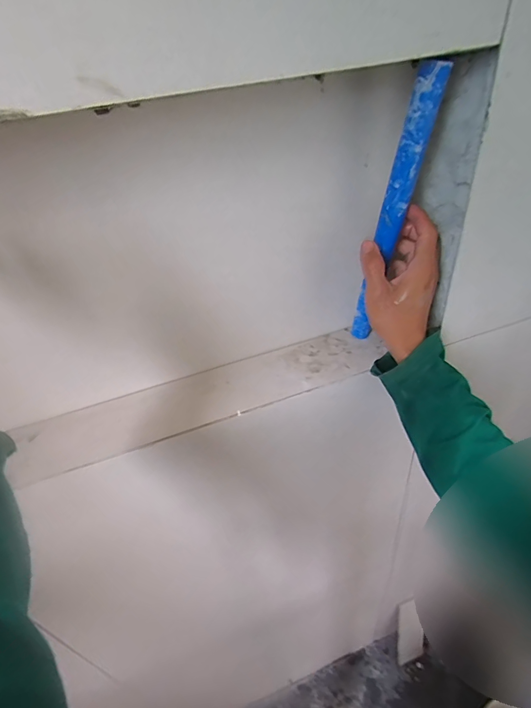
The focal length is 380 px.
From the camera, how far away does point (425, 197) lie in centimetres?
42.6

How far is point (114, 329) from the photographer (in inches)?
16.34

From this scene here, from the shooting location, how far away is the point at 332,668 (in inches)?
46.40

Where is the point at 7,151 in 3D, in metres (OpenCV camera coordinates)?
(-0.211, -0.166, 0.309)

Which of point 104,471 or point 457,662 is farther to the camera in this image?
point 457,662

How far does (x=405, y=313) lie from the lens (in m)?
0.403

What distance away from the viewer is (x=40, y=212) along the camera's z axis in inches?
13.51

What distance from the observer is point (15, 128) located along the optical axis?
1.000 ft

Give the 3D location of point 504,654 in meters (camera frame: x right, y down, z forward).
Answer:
(0.694, 0.870, 1.094)

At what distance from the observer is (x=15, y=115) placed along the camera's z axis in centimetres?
22.4

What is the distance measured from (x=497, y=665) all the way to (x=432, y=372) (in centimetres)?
122.9

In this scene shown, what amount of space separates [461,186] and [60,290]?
41.8 cm

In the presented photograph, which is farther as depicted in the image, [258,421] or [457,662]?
[457,662]

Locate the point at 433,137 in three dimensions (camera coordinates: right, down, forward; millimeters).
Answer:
(172, -221, 386)

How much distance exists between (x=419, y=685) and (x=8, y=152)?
1590mm

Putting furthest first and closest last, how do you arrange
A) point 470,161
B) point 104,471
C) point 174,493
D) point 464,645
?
point 464,645 > point 174,493 > point 104,471 > point 470,161

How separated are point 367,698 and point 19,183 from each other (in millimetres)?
1517

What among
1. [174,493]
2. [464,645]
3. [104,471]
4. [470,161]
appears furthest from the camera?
[464,645]

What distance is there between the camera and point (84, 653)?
2.120 feet

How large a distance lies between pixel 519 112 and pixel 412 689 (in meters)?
1.484

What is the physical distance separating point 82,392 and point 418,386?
1.224 ft

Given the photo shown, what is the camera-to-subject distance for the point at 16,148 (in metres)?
0.312

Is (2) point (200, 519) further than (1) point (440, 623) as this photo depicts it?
No
